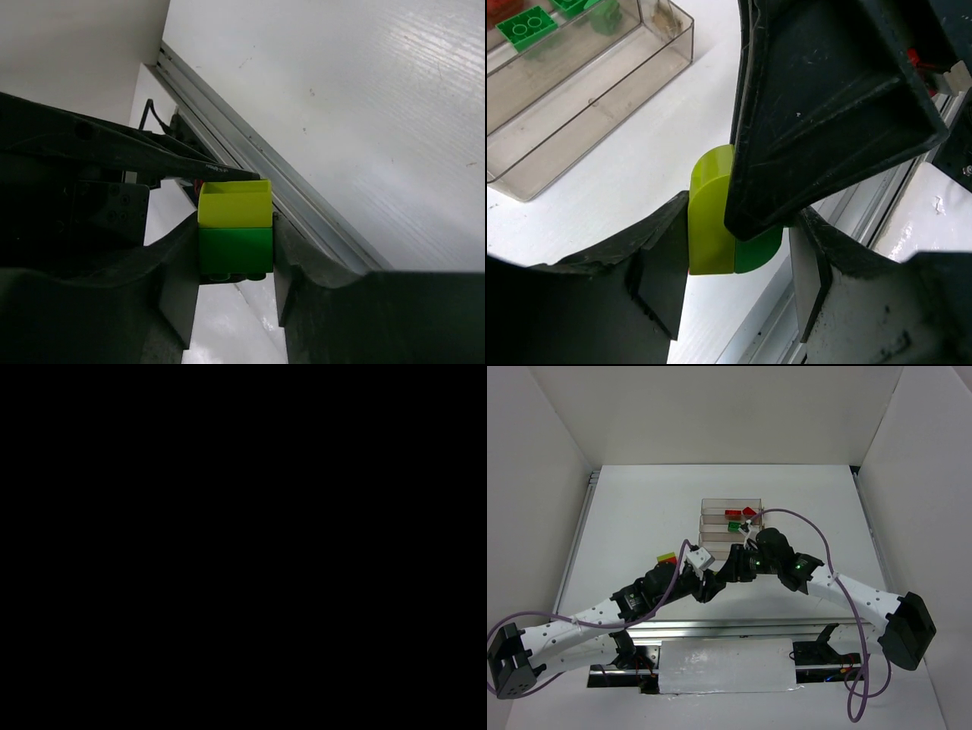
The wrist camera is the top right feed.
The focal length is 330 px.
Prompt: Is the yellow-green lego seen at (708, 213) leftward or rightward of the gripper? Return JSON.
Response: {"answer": "left"}

